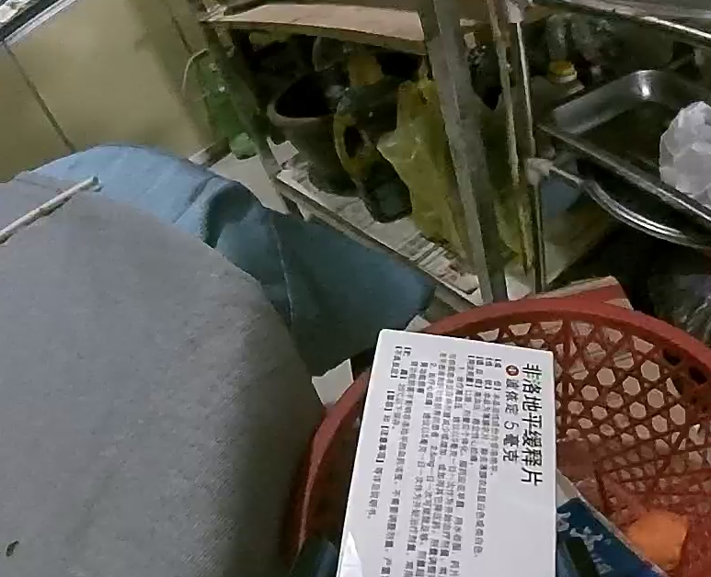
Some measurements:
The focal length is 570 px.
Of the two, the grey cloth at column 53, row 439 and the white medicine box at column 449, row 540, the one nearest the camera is the white medicine box.
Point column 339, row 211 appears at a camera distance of 101 centimetres.
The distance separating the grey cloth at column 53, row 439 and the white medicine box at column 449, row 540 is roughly 25 centimetres.
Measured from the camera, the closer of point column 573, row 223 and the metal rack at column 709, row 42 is the metal rack at column 709, row 42.
